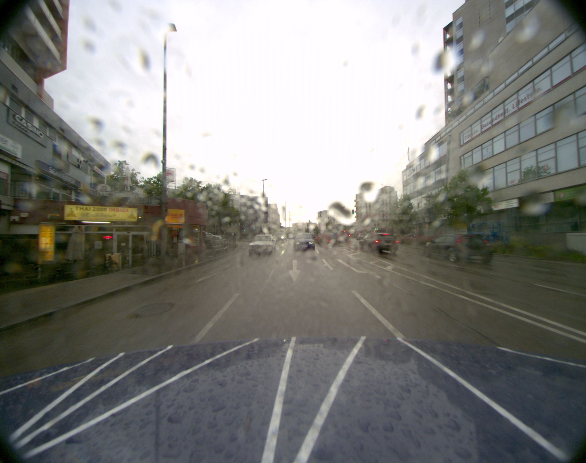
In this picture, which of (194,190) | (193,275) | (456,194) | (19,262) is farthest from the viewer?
(194,190)

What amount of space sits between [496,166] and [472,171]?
3622 millimetres

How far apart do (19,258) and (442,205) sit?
122 ft

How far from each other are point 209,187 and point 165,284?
48561 mm

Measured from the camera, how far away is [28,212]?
10.2 m

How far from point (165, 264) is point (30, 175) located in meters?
12.8

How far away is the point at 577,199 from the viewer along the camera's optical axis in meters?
18.4

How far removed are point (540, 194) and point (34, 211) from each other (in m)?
39.0

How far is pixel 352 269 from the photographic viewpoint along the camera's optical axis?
888cm

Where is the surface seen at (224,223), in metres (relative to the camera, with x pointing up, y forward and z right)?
(2.90, 61.06, -20.61)

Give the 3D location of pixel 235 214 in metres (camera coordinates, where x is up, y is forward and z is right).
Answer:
(4.85, 52.29, -14.95)

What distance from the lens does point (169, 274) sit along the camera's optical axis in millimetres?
8023

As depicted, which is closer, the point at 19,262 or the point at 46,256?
the point at 46,256

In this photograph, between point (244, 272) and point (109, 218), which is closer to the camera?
point (244, 272)

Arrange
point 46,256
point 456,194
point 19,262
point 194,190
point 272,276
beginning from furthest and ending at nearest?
point 194,190
point 456,194
point 19,262
point 46,256
point 272,276

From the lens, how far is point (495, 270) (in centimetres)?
885

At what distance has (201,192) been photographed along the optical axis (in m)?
51.0

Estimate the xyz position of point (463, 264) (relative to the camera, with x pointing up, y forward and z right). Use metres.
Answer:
(-1.43, 9.61, 7.92)

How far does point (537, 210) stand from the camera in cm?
2355

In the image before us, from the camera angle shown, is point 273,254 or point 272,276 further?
point 273,254

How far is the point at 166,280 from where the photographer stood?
297 inches

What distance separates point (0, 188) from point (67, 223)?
5393 mm

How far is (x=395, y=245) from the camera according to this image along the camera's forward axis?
1290 cm
